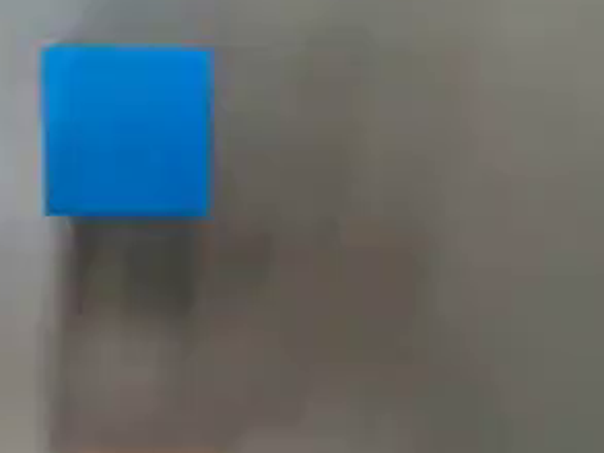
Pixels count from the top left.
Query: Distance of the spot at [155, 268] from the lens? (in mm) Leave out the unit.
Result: 207
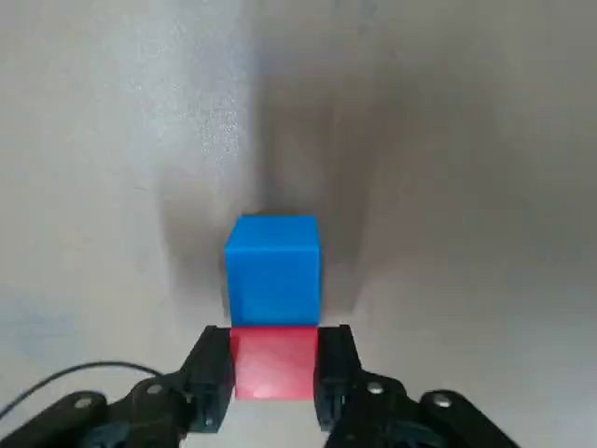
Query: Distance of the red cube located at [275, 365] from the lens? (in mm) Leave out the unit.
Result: 132
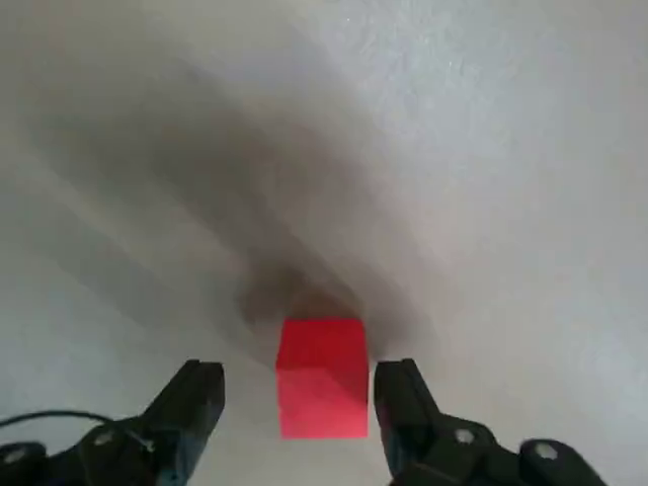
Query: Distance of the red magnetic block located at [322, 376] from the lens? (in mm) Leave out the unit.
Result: 142
